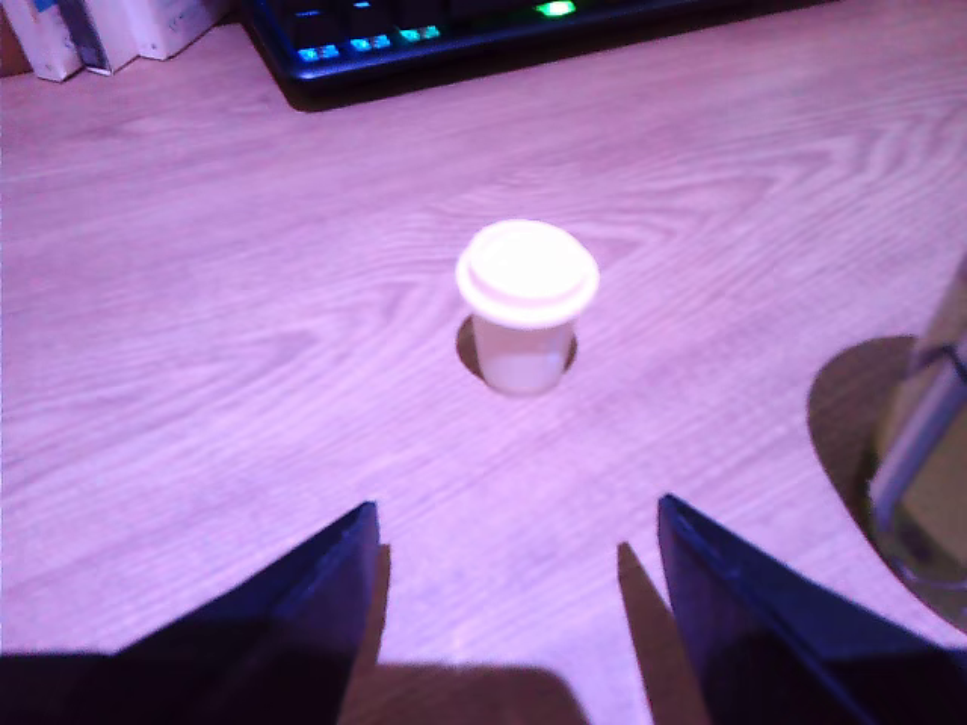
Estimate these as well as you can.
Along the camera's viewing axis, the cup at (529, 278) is 16.9 cm out.
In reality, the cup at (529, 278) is 3.2 cm wide.
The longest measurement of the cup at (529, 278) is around 4.8 cm.
